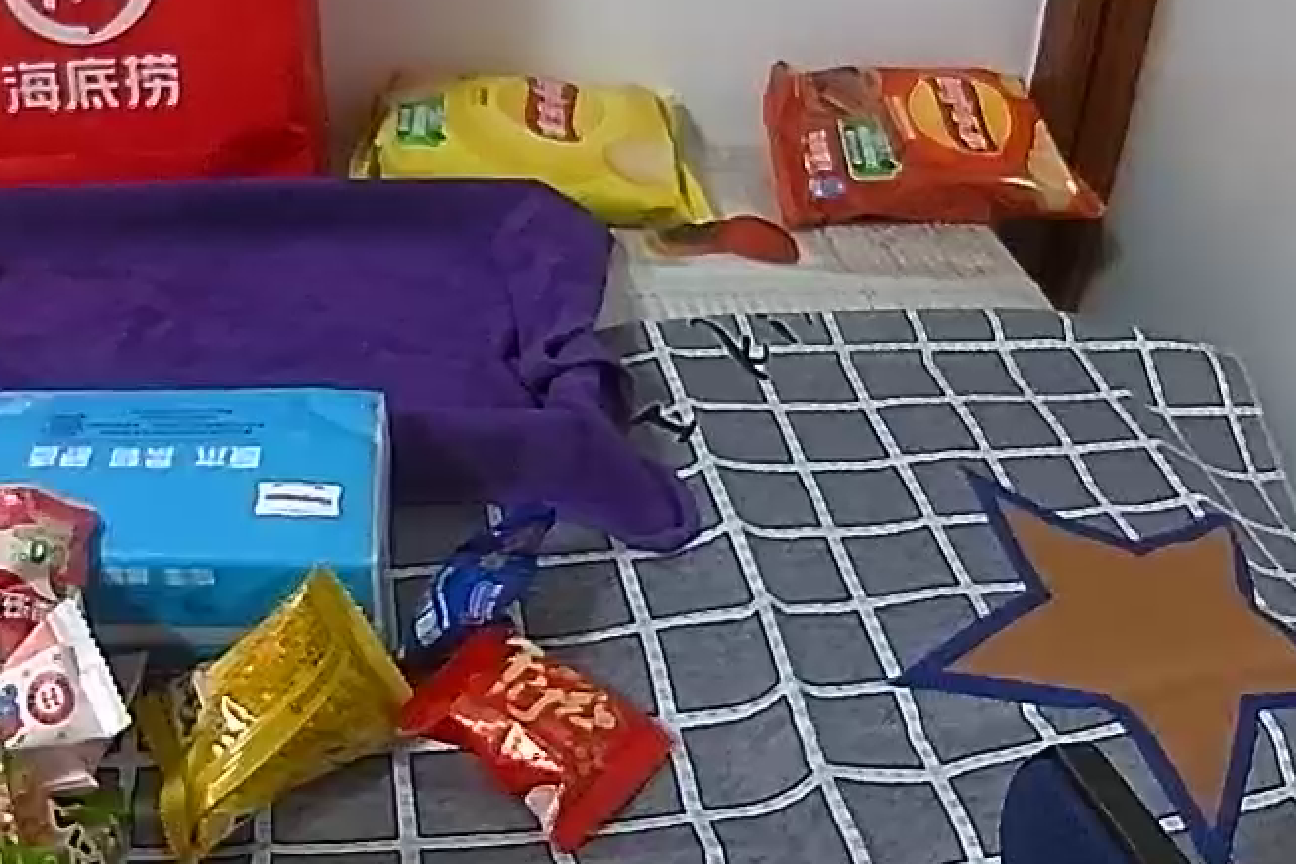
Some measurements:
> If the camera image were flipped horizontally, on which side of the red packet at (541, 724) would the gold packet at (274, 712) appear, right or left?
(1) left
(2) right
2
> Would 'it's to the right of the gold packet at (274, 712)' be a correct hint for locating the red packet at (541, 724) in this photo?
(1) no
(2) yes
2
